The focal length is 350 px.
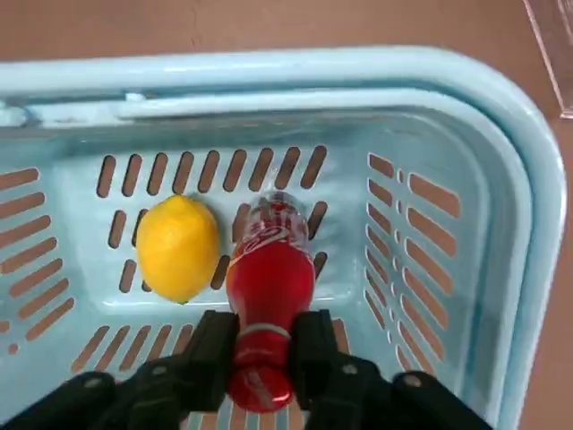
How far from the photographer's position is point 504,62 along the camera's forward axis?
26.1cm

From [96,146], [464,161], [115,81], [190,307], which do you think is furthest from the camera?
[190,307]

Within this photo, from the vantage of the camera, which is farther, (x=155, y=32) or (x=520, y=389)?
(x=155, y=32)

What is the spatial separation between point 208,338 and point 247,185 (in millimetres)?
189

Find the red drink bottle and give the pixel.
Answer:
[267,270]

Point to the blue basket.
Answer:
[269, 67]

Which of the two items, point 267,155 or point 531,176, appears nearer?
point 531,176

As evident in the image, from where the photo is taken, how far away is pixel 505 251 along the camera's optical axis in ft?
0.40

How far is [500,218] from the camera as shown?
0.12 meters

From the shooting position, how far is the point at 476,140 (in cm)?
11.2

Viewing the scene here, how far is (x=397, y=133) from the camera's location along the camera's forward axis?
199 mm

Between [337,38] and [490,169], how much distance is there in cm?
18.6

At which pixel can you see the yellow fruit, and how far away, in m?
[177,248], 0.253 m

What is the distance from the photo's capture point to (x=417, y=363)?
202 mm

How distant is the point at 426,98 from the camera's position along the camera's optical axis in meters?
0.10

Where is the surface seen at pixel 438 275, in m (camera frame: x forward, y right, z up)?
(0.170, 0.074, -0.028)

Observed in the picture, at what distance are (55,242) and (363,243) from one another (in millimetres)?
259

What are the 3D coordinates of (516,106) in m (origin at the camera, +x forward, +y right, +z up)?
(0.102, 0.068, 0.034)

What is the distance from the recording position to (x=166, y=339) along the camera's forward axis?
11.71 inches

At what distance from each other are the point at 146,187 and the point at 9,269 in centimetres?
11.1
